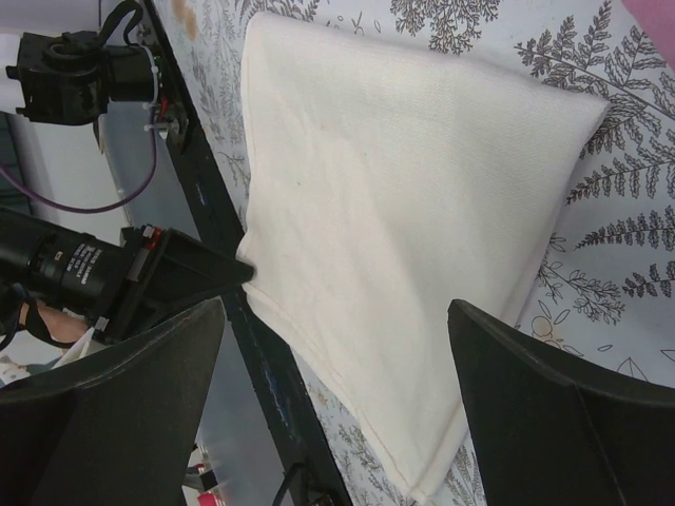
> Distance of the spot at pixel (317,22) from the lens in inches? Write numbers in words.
Ten inches
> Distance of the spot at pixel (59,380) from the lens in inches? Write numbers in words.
Three inches
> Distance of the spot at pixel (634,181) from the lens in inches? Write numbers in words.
Six inches
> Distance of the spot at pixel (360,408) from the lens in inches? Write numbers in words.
Twelve inches
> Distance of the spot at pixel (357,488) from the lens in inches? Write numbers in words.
Thirteen inches
